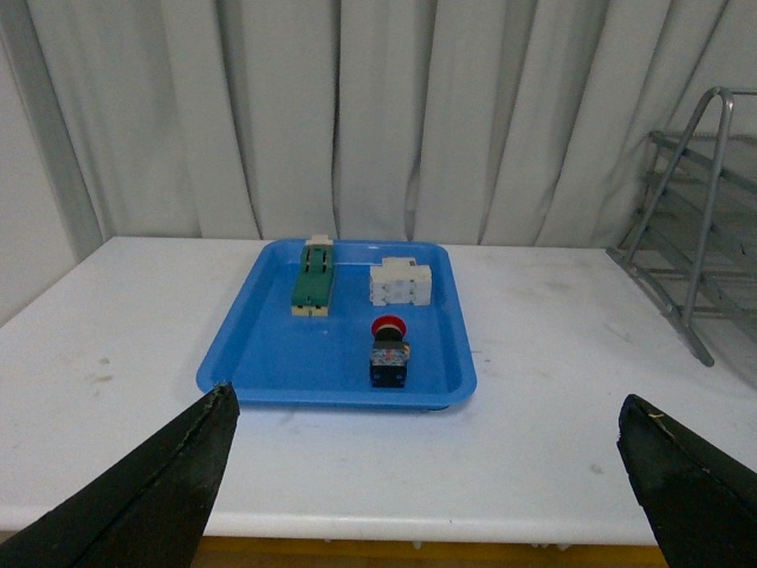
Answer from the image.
Looking at this frame, how far are the fingertips from the blue tray at pixel x=254, y=355?
a. 431 mm
b. 283 mm
a. 431 mm
